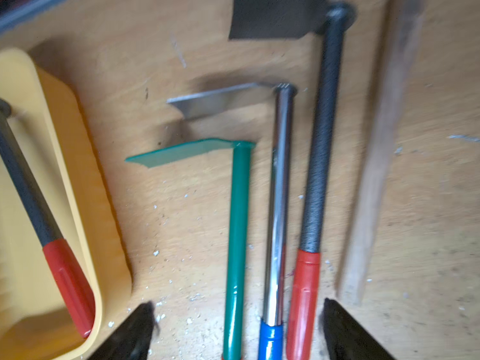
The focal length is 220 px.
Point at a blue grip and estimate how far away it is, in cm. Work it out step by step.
Position in the image: (270, 342)
Opposite edges: (258, 353), (282, 354)
Apparent size = √((282 - 258)² + (354 - 353)²) = 24 px
Real size ≈ 2.5 cm
Depth = focal length · real size / apparent size = 220 · 2.5 / 24 = 22.9 cm
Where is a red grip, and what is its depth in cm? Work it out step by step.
Position in the image: (73, 285)
Opposite edges: (54, 240), (91, 328)
Apparent size = √((91 - 54)² + (328 - 240)²) = 95 px
Real size ≈ 10.2 cm
Depth = focal length · real size / apparent size = 220 · 10.2 / 95 = 23.6 cm
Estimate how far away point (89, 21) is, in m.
0.324
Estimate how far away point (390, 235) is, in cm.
22.5
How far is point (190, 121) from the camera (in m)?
0.280
